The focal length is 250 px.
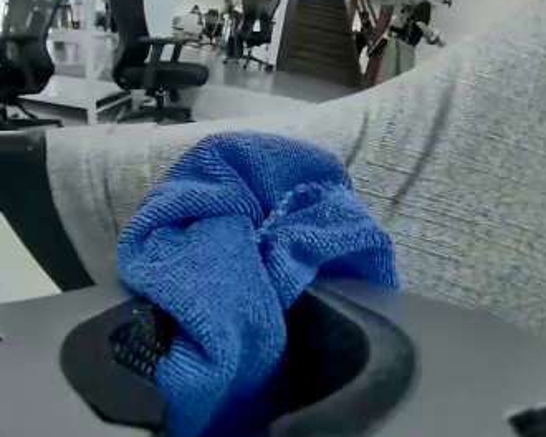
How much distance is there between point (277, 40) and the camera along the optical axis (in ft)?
10.271

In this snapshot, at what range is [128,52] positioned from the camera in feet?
3.609

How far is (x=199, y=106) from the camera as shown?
1.941 meters

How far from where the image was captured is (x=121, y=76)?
3.842 ft

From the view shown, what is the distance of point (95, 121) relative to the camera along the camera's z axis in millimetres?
1405

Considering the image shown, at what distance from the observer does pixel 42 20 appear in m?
0.726

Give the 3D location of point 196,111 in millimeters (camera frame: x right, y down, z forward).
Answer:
(-667, -905, 1966)

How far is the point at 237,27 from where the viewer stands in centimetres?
282.1

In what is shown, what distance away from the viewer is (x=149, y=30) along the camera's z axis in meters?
1.404

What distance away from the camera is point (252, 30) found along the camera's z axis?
110.74 inches
